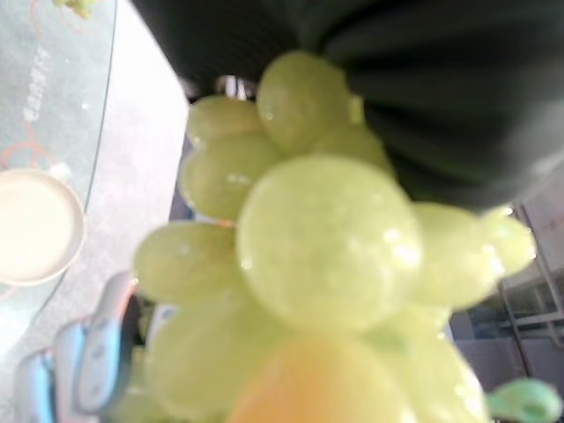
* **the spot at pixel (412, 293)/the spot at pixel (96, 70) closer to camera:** the spot at pixel (412, 293)
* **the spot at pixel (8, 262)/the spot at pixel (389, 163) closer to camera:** the spot at pixel (389, 163)
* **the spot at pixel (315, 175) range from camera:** 5.5 centimeters
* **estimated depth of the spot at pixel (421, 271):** 5.9 centimeters
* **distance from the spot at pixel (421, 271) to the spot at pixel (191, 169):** 6.2 centimeters
